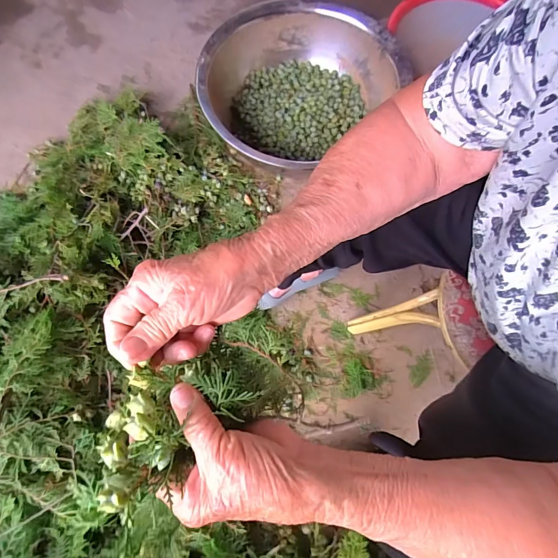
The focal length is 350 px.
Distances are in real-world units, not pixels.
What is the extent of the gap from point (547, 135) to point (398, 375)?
1.949 feet

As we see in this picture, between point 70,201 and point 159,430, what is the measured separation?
62.5 cm

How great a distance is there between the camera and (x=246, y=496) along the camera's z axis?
20.9 centimetres

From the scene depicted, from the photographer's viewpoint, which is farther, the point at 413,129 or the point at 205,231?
the point at 205,231

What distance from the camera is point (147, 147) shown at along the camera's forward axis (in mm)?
744

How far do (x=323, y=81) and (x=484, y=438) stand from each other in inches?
33.38

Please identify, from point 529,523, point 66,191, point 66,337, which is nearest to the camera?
point 529,523

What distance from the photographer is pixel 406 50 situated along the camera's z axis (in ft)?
3.154

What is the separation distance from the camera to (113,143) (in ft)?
2.418

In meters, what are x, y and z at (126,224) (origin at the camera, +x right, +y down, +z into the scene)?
(-0.331, -0.115, 0.721)

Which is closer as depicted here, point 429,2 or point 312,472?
point 312,472

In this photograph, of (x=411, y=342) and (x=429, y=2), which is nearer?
(x=411, y=342)

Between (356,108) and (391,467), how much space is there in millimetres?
841

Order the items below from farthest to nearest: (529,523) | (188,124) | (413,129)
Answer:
(188,124) > (413,129) > (529,523)

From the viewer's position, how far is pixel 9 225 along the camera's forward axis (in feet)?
2.131

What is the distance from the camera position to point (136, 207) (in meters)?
0.756

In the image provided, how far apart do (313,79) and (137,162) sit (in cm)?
49.1

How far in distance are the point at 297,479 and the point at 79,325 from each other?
1.705 feet

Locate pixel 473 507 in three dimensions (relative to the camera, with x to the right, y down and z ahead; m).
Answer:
(0.120, 0.144, 0.238)

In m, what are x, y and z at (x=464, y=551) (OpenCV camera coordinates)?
(0.111, 0.167, 0.230)

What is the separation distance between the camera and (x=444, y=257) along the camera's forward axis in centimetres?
44.9

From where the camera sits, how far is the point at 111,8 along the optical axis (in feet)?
3.272

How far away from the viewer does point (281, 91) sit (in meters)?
0.897
